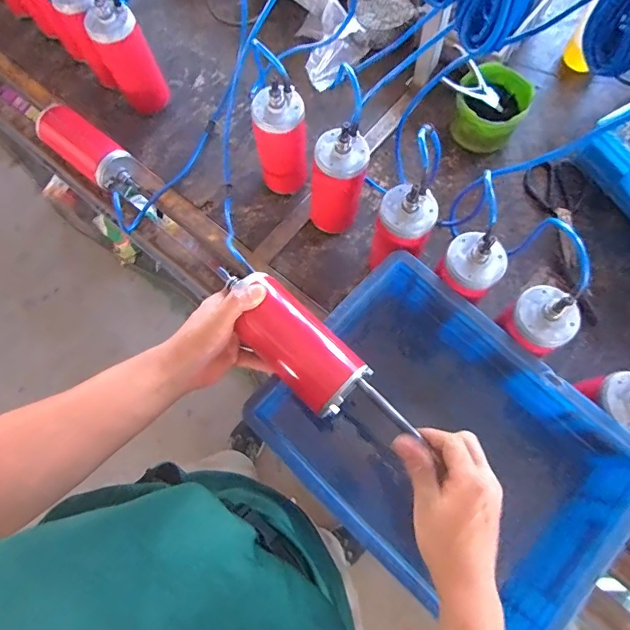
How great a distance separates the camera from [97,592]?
243mm

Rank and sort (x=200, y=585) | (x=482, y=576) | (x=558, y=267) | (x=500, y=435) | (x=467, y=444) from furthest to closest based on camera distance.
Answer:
(x=500, y=435), (x=558, y=267), (x=467, y=444), (x=482, y=576), (x=200, y=585)

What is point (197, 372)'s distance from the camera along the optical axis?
47.6 cm

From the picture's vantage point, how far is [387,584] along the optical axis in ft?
3.934

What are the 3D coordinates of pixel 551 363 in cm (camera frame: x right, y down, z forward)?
(36.4, 7.4, 67.1)

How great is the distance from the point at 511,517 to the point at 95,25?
994mm

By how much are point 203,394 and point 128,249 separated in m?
0.568

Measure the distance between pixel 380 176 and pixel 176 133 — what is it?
1.250ft

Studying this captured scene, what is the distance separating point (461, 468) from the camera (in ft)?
1.293

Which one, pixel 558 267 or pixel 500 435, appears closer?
pixel 558 267

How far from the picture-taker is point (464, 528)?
1.222ft

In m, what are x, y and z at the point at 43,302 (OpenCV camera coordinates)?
(-0.960, -0.045, 1.544)

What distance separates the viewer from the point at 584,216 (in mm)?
745

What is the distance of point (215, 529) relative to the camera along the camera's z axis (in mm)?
364

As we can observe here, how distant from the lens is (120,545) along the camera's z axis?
0.930 ft

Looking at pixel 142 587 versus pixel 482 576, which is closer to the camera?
pixel 142 587

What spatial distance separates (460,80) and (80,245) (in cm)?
138.0

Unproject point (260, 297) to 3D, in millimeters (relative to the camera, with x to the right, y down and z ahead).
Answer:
(-58, -19, 465)

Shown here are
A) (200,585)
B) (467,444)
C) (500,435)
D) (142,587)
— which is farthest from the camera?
(500,435)

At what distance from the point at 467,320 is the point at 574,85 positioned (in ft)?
1.858

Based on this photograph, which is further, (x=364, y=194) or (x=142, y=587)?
(x=364, y=194)

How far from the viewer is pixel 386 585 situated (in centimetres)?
119.9

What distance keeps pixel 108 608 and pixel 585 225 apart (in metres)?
0.826
